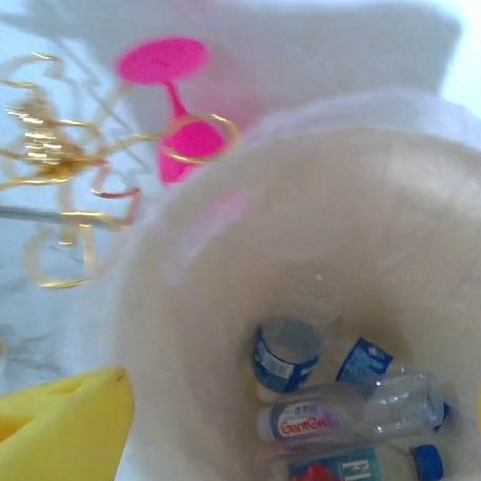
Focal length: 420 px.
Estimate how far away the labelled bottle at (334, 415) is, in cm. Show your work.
Real span ≈ 18.1 cm
Opposite edges: (257, 429), (441, 397)
Apparent span = √((441 - 257)² + (429 - 397)²) = 187 px
Distance from the camera = focal length × real span / apparent span = 420 × 18.1 / 187 = 40.7 cm
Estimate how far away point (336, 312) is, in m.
0.414
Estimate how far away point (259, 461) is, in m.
0.404
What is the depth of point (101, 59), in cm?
41.6
